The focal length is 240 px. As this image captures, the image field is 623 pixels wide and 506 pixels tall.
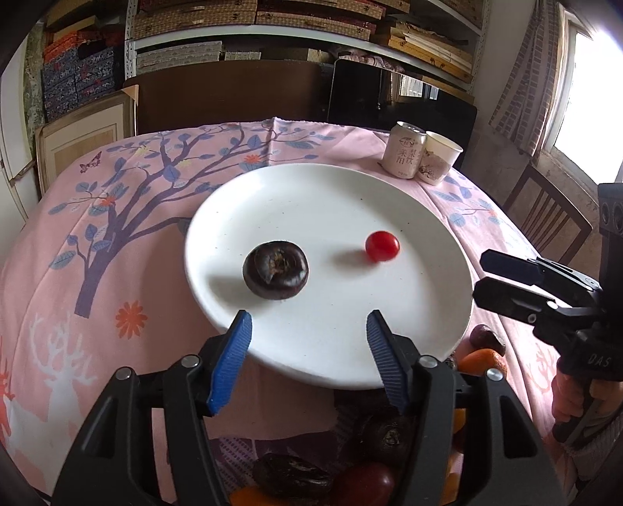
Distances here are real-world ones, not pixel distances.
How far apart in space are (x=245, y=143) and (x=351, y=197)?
0.220 meters

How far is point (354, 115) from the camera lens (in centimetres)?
94.3

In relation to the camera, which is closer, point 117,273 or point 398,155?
point 117,273

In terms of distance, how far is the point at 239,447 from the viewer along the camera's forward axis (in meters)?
0.108

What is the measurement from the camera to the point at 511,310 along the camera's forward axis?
9.3cm

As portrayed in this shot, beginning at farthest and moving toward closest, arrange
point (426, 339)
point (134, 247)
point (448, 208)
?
point (448, 208) → point (134, 247) → point (426, 339)

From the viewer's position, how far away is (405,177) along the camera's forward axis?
0.372 m

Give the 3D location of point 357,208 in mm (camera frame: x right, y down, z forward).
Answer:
(58, -58, 279)

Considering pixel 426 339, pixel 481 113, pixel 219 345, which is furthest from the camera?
pixel 481 113

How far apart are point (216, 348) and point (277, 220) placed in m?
0.172

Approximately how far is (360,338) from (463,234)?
0.776ft

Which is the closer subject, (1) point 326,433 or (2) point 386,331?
(2) point 386,331

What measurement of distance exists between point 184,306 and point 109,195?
0.776 ft

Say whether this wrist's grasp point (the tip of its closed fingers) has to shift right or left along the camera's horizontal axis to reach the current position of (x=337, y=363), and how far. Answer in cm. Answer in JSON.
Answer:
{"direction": "right", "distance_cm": 1.9}

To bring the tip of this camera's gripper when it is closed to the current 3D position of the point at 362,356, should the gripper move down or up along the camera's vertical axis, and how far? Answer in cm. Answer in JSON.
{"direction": "down", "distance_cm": 3.4}

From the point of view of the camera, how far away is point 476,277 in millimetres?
235

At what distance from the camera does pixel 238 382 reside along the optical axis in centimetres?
13.7

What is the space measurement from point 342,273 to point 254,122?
0.410m

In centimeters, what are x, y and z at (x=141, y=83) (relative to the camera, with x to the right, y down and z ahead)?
(-71.8, -73.9, 63.0)

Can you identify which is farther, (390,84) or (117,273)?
(390,84)

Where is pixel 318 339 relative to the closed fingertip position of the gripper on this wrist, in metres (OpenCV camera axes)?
(0.007, 0.023, 0.028)

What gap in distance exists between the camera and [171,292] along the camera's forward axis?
0.171 m

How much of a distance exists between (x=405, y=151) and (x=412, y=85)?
2.969ft

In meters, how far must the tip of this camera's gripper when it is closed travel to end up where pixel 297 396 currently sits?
0.058

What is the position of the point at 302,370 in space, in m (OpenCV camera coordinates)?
(-0.003, 0.060, 0.115)

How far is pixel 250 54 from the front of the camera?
75.2 centimetres

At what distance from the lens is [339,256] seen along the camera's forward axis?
220 millimetres
